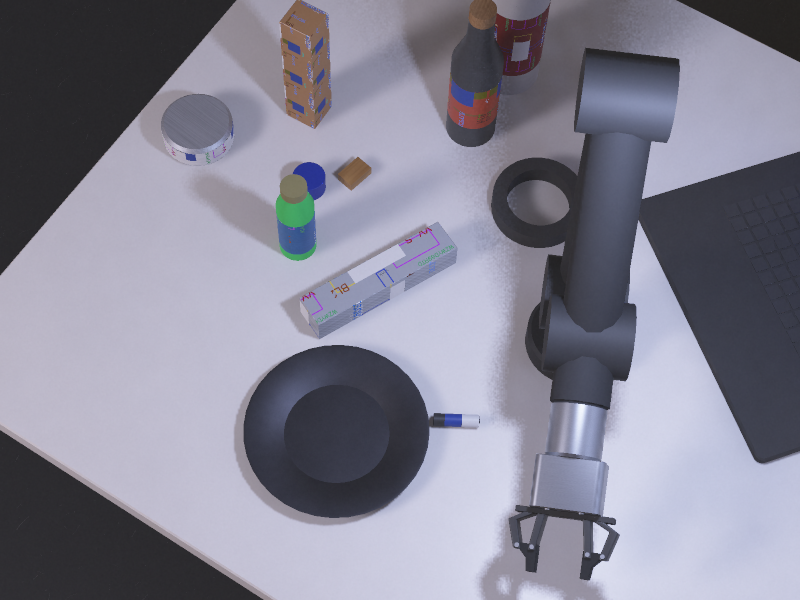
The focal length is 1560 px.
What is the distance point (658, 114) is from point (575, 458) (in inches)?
14.05

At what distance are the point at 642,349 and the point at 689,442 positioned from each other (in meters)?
0.121

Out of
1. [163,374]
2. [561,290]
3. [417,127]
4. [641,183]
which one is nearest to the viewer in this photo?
[641,183]

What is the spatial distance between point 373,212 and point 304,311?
0.161m

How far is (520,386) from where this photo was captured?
1.742 meters

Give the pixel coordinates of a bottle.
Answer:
(475, 79)

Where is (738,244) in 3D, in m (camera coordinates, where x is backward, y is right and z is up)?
(-1.816, 0.394, 0.065)

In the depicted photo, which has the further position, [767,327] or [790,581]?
[767,327]

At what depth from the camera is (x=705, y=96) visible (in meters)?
1.923

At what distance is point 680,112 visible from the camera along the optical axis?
1.912 metres

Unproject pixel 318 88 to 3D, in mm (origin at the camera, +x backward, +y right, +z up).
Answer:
(-1830, -96, 248)

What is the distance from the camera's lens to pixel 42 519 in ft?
8.607

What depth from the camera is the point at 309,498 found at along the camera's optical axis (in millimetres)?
1664

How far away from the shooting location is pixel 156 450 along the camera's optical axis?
1699 millimetres

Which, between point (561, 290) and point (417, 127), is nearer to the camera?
point (561, 290)

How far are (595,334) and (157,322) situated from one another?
0.515m

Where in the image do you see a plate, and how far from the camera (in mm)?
(336, 431), 1709 mm

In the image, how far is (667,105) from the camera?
1.415m

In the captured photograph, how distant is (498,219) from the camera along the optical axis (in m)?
1.819
